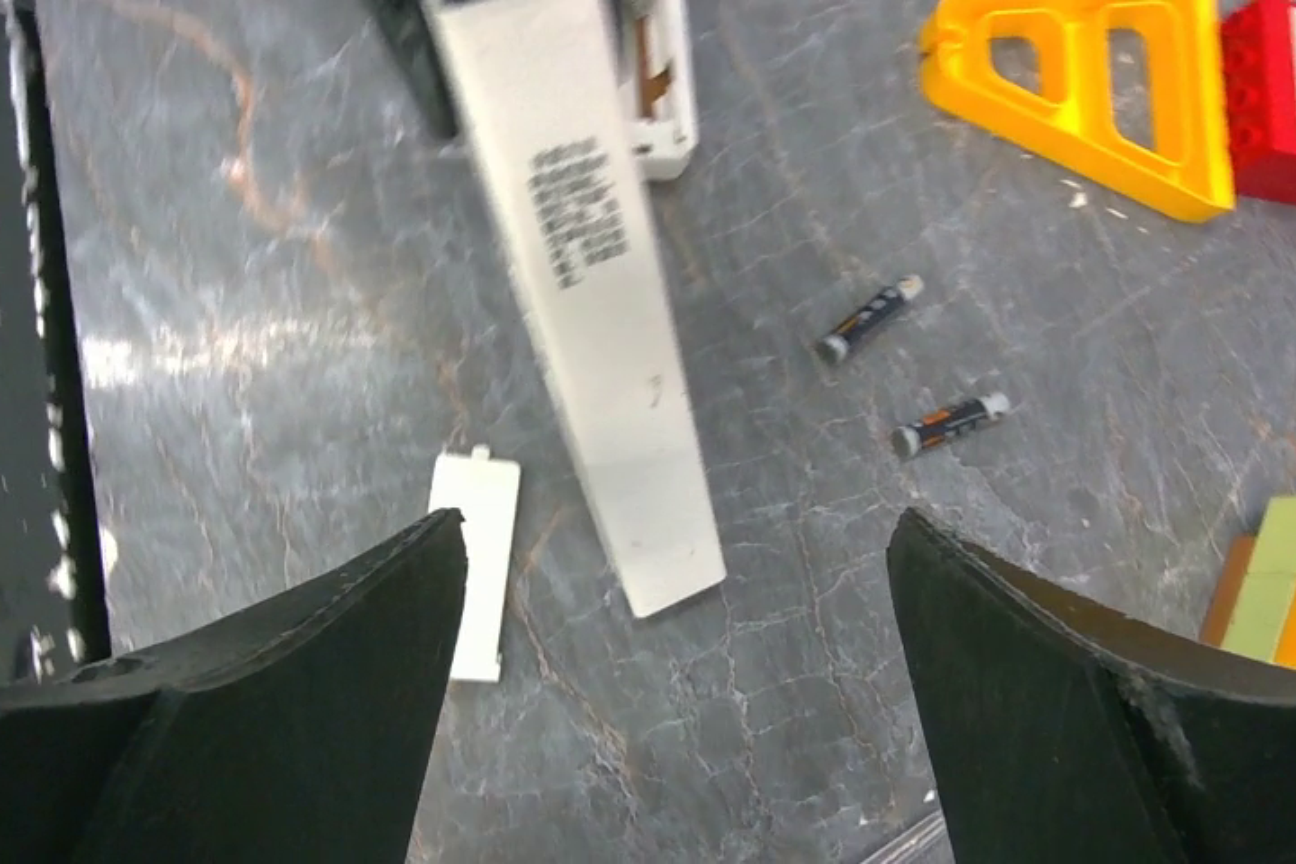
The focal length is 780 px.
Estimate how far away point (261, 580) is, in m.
0.21
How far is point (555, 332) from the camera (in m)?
0.16
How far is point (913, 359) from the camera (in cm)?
26.6
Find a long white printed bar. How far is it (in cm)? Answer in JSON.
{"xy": [522, 45], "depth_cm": 13.1}
